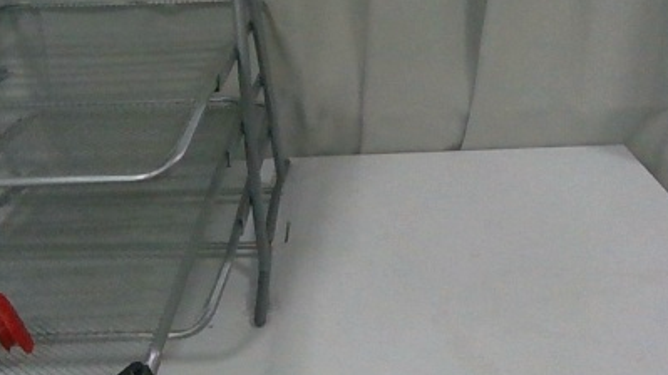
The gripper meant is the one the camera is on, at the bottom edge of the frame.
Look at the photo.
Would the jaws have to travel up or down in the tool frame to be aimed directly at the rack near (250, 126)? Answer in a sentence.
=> To aim directly at the rack near (250, 126), the end effector must shift, in its own frame, down.
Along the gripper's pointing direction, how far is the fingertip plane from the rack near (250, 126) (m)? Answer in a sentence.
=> The remaining forward travel before the fingers are even with the rack near (250, 126) is 0.410 meters.
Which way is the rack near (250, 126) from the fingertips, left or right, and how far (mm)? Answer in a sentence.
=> Compared with the fingertips, the rack near (250, 126) sits off to the side by 84 millimeters to the left.
